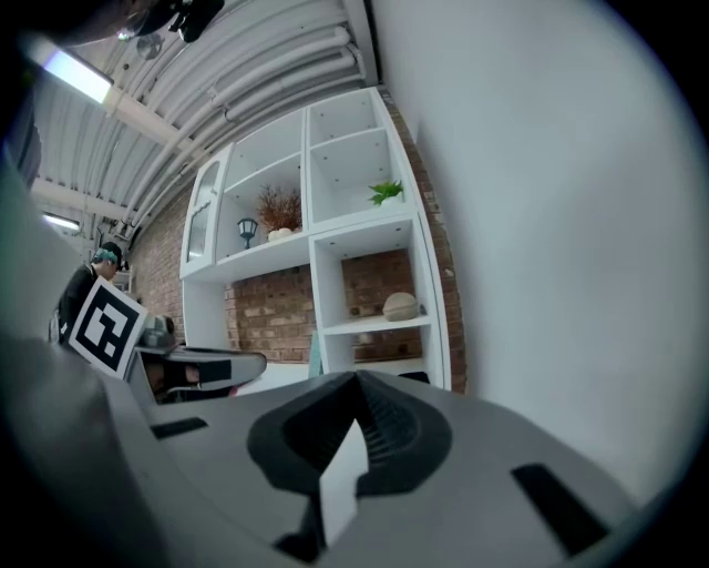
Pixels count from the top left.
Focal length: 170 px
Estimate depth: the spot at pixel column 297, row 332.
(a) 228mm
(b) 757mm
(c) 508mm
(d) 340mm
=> b
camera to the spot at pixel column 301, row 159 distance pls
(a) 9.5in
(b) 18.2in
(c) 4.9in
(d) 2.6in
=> b
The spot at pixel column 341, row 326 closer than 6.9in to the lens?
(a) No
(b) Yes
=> a
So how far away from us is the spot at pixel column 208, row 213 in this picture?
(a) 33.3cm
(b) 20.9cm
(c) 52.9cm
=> c
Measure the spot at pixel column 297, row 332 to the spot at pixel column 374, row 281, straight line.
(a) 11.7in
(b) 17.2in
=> b
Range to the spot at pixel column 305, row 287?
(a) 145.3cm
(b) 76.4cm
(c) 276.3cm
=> b
